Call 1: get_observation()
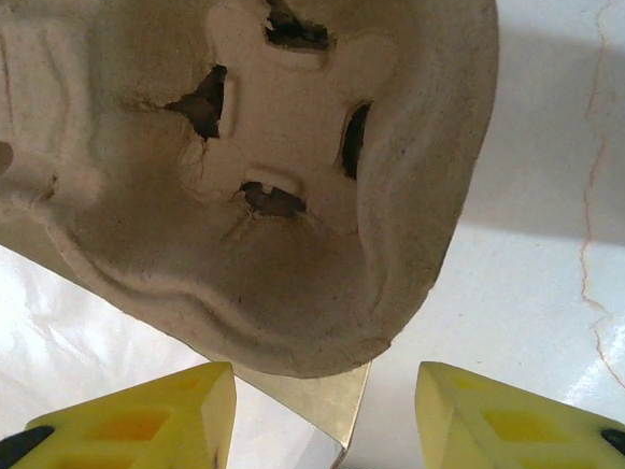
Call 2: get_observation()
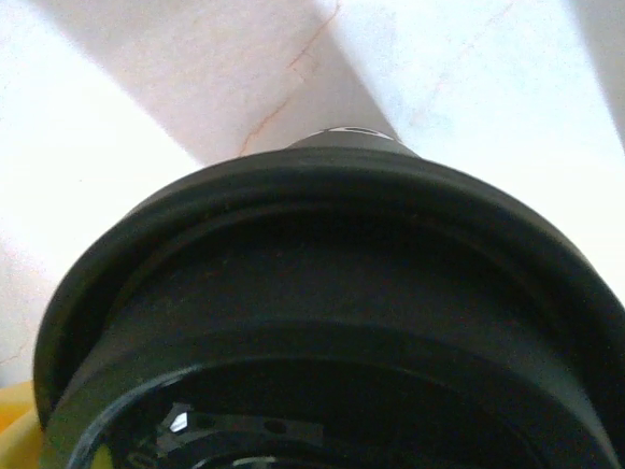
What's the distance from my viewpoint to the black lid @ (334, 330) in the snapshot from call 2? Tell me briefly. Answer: Close to 4.3 cm.
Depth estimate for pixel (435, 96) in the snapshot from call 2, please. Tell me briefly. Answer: 14.3 cm or so.
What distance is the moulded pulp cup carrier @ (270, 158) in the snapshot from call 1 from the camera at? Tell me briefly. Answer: Around 12.6 cm.
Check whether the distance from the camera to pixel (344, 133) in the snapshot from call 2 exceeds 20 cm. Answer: No
